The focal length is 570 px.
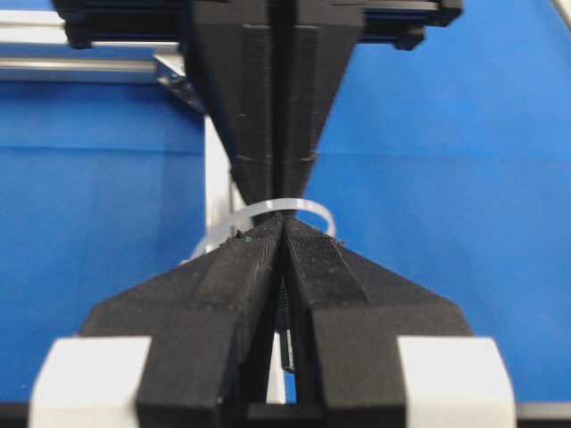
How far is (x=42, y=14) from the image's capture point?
1.058ft

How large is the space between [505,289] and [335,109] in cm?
14.7

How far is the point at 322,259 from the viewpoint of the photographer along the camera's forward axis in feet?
0.350

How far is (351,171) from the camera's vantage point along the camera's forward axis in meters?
0.320

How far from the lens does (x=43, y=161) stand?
29.3 centimetres

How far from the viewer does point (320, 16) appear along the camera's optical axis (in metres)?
0.190

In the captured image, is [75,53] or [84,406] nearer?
[84,406]

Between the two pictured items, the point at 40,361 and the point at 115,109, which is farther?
the point at 115,109

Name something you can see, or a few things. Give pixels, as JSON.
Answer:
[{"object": "plug", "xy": [287, 343]}]

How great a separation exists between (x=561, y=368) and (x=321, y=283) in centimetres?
21.4

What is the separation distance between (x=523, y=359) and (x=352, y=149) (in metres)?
0.145

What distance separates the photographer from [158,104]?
1.093ft

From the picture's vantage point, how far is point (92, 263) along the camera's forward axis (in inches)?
10.21

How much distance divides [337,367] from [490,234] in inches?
10.24

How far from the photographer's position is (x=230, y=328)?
7.1 centimetres

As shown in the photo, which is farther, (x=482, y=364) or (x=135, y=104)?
(x=135, y=104)

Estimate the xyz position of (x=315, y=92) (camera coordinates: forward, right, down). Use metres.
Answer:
(0.196, 0.014, -0.041)

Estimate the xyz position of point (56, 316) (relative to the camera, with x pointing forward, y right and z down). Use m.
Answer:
(0.240, -0.093, 0.045)
